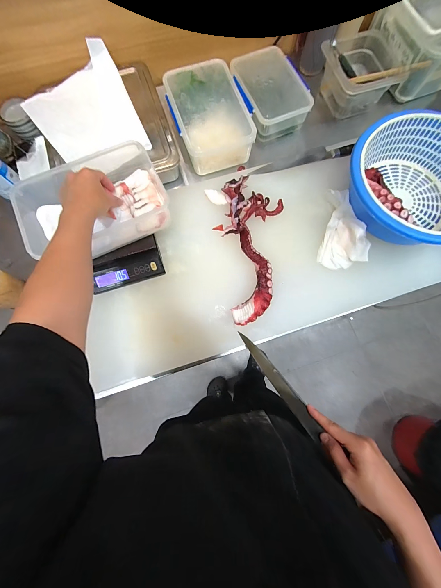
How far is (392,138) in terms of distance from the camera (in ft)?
1.670

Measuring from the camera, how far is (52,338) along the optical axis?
24.3 cm

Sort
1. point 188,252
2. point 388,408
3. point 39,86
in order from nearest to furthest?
1. point 188,252
2. point 39,86
3. point 388,408

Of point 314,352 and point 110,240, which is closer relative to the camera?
point 110,240

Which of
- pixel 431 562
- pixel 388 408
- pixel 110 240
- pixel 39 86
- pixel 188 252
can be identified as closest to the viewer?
pixel 431 562

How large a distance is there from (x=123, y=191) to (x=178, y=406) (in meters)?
1.073

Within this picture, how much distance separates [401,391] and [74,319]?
158.5 cm

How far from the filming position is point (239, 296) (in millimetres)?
497

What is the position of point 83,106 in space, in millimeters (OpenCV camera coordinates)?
(-326, -447, 559)

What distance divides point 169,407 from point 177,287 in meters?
0.938

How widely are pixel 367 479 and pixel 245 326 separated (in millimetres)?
285

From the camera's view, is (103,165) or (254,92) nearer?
(103,165)

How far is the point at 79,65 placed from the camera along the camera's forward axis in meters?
0.579

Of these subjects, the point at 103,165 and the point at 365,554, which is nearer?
the point at 365,554

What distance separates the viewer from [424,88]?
61.1 centimetres

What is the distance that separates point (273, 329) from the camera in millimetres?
486

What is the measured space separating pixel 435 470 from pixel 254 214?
1278 millimetres

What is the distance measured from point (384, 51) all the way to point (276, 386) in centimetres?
84.3

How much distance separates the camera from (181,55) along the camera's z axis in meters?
0.610

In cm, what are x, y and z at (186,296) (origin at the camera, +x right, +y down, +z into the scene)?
(-7.3, 0.6, 50.3)

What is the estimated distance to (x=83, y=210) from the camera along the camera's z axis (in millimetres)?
358

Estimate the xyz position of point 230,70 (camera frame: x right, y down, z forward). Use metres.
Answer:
(0.024, -0.549, 0.577)

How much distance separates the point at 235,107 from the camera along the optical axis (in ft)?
1.789
